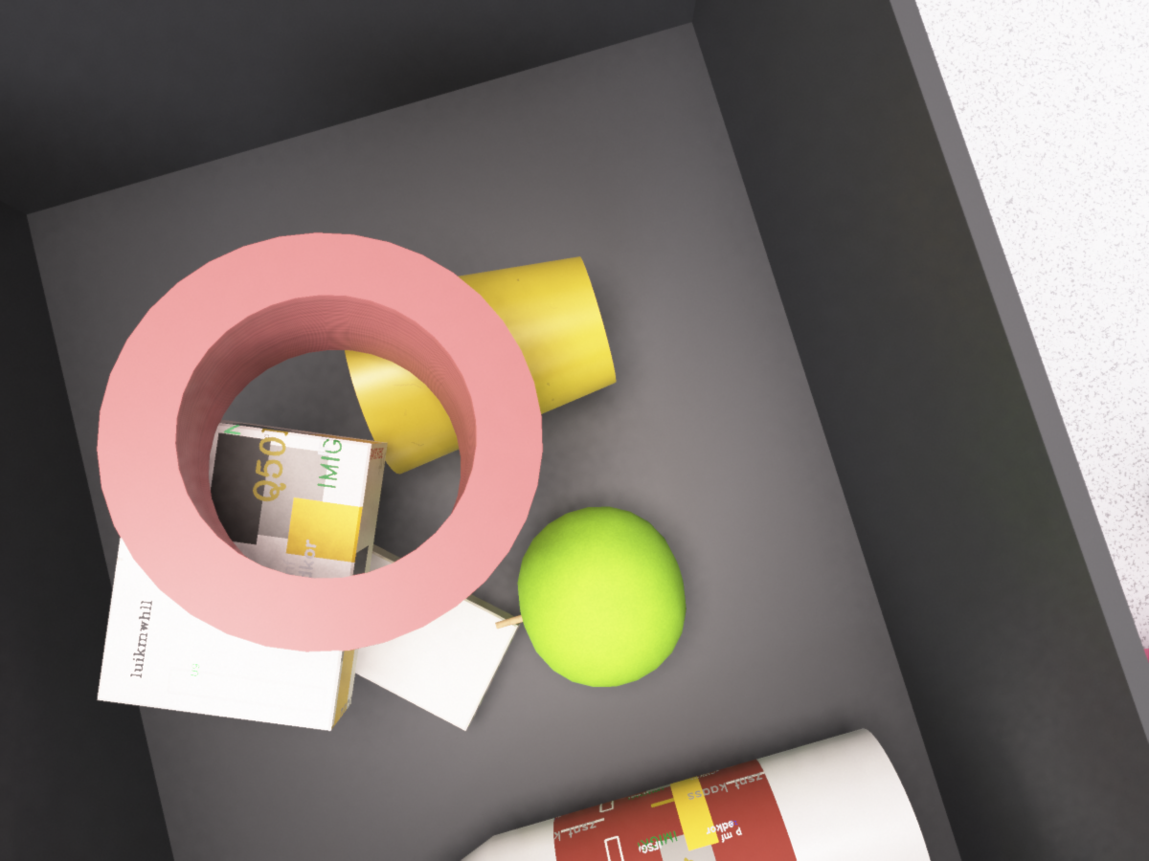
the depth at point (x=2, y=206)?
(A) 28in
(B) 14in
(B)
Work out how far point (x=342, y=419) is from the camera's viewpoint.
(A) 7in
(B) 2in
(C) 4in
(D) 14in
(D)
distance camera point (x=370, y=580)
(A) 15in
(B) 9in
(C) 6in
(B)
How far does point (x=350, y=587) lie from the point of view of this shot?
(A) 3in
(B) 6in
(C) 9in
(D) 4in
(C)
Could you estimate how far point (x=851, y=25) is from the camera?
(A) 9in
(B) 17in
(C) 58in
(D) 31in
(A)
